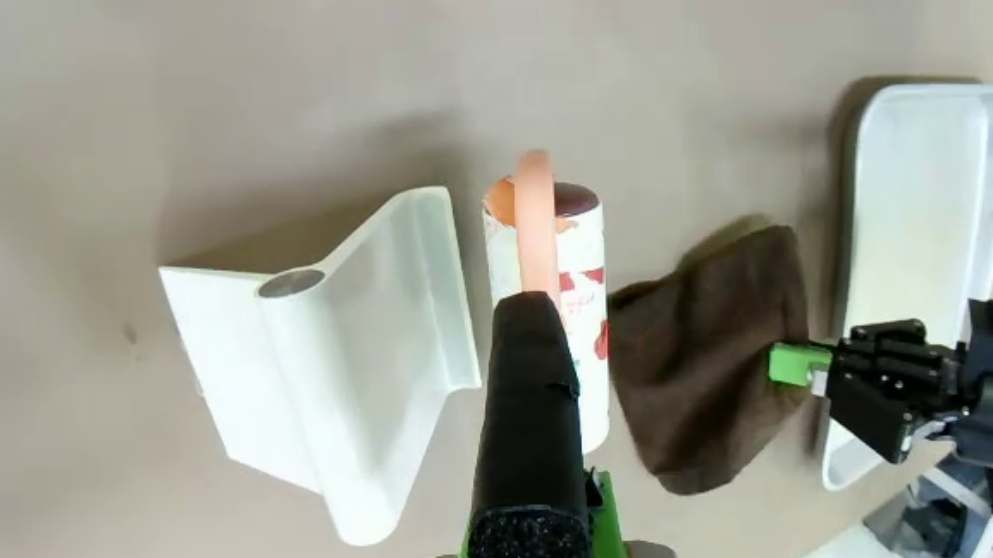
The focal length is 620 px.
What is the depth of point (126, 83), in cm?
20.8
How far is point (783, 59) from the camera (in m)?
0.34
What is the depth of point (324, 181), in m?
0.26
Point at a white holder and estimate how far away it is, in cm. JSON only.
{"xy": [329, 364], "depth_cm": 20.1}
